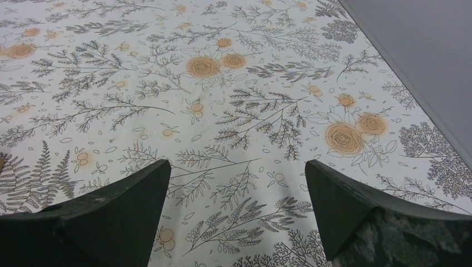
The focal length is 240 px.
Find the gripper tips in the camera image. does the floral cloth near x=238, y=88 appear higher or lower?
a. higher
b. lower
a
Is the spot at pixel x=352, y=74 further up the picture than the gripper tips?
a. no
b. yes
b
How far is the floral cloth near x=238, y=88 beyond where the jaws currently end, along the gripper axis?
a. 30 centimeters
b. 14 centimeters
b
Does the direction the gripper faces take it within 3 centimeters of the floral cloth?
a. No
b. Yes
a
